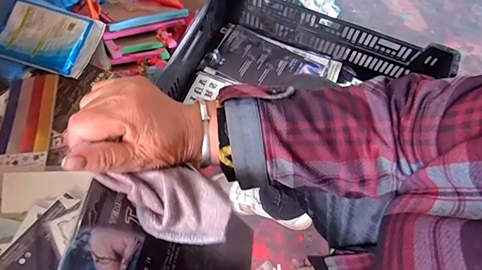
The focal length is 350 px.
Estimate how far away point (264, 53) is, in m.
0.941
